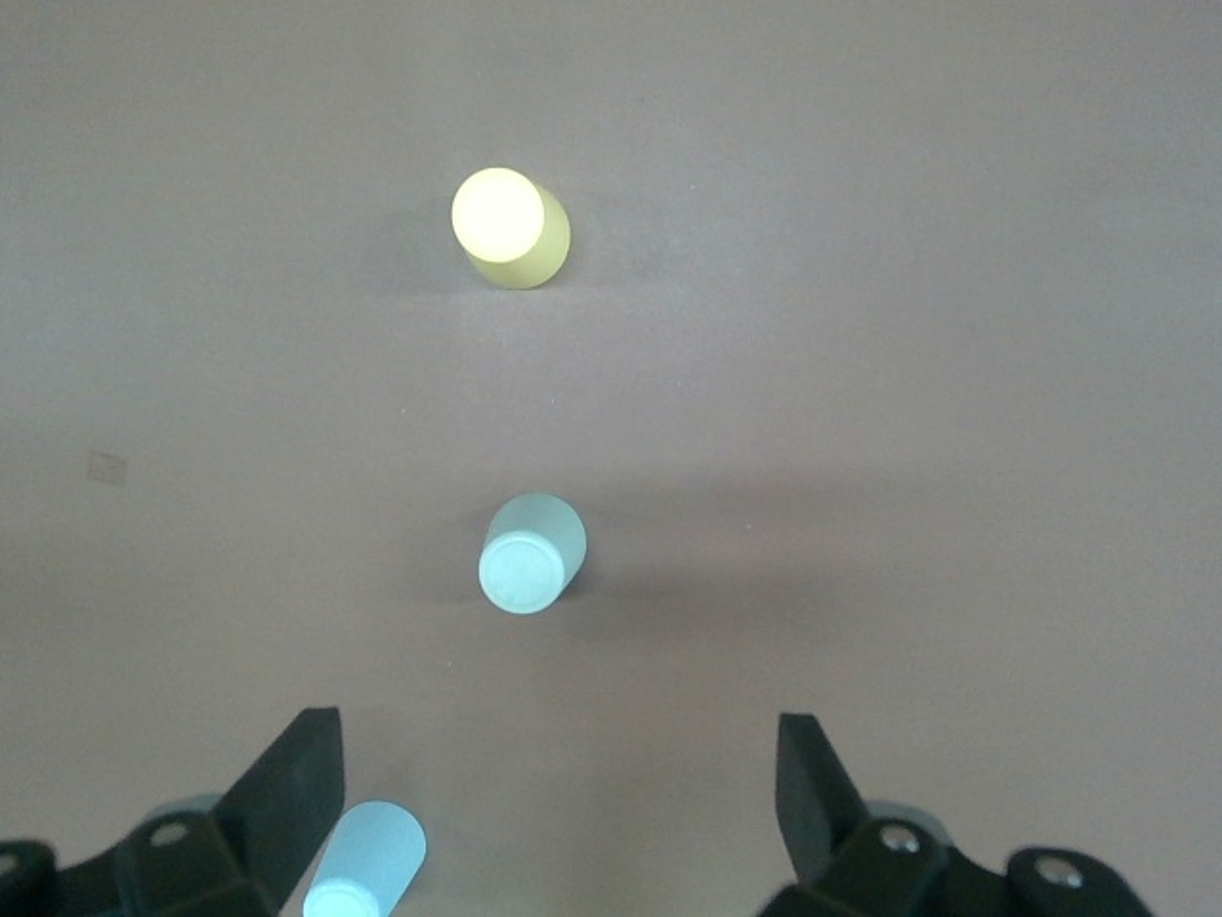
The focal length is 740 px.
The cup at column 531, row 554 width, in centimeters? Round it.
7
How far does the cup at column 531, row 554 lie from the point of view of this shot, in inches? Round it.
19
